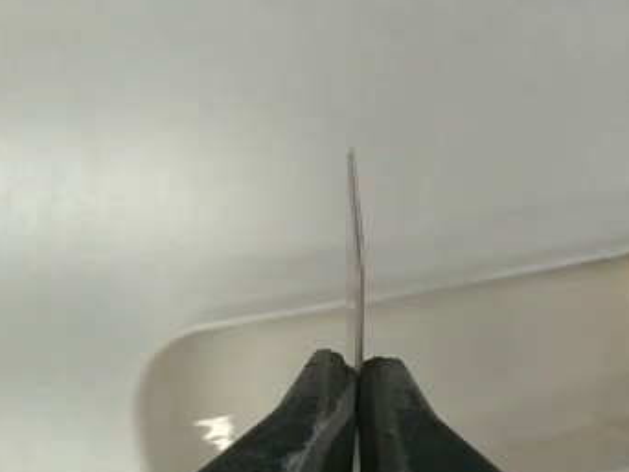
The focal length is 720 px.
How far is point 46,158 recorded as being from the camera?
361 mm

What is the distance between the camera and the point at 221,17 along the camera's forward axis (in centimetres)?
37.1

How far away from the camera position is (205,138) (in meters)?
0.368

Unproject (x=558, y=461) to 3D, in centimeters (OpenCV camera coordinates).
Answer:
(13.3, 12.3, 37.9)

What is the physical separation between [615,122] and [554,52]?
5.1 cm

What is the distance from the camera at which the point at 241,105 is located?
1.215 ft

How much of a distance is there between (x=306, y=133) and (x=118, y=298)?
12.5cm

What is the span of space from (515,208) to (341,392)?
0.291 metres

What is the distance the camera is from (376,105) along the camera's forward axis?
1.237 ft

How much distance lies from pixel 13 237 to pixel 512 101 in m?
0.262

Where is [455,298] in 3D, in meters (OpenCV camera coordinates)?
(0.075, 0.033, 0.377)

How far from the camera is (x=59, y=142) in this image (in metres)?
0.362

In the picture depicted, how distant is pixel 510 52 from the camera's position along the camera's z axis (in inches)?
15.12

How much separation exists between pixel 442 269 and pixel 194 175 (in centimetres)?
13.6

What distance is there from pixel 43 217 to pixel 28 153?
0.104 feet

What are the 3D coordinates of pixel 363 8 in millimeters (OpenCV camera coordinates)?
(26, -117, 377)

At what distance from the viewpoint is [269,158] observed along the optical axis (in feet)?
1.217

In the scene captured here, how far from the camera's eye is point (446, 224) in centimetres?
37.8

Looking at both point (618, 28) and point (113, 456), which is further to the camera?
point (618, 28)
